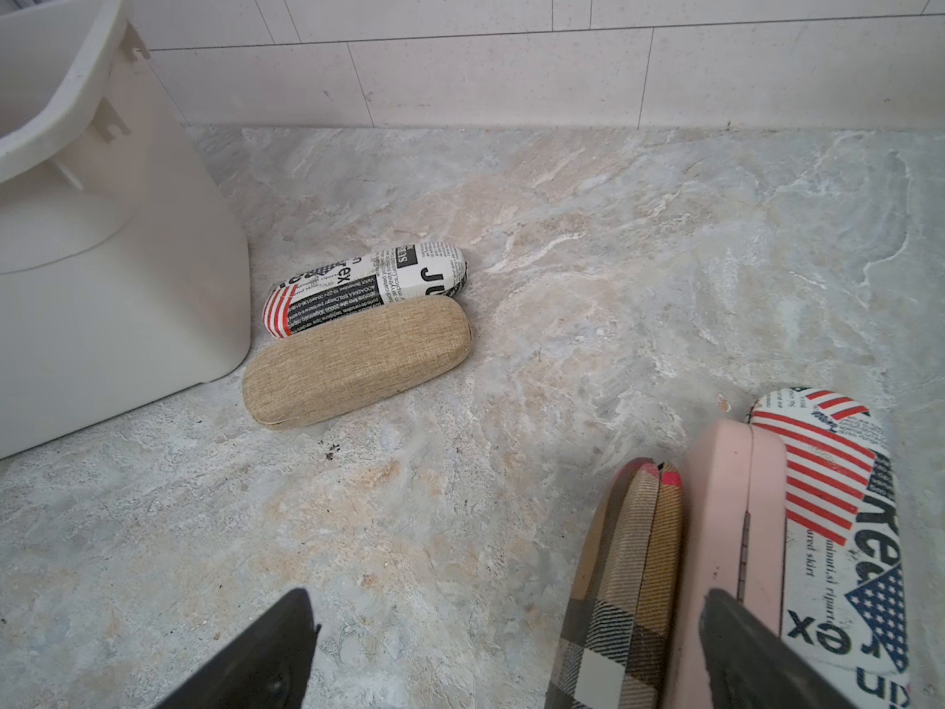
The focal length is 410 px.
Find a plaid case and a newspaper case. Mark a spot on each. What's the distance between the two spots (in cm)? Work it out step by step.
Plaid case: pixel (624, 587), depth ~ 16.5 cm
Newspaper case: pixel (365, 286), depth ~ 30.9 cm
Gap across the image ~ 20.9 cm
Depth gap = 30.9 - 16.5 = 14.4 cm
Straight-line distance = sqrt(gap across the image**2 + depth gap**2) = sqrt(20.9**2 + 14.4**2) = 25.4 cm
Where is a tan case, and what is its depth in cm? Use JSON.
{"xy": [358, 361], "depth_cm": 27.5}
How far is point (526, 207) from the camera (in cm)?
39.3
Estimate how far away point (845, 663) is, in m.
0.163
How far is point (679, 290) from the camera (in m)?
0.317
